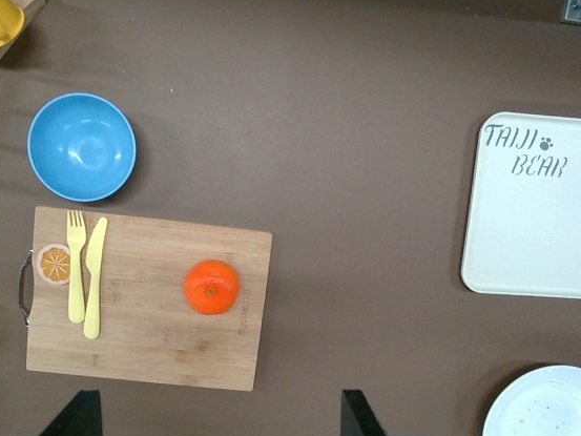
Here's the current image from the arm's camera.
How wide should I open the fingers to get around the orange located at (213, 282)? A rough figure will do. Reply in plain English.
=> I'd put it at 0.07 m.
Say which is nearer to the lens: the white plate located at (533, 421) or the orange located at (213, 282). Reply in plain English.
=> Should be the orange.
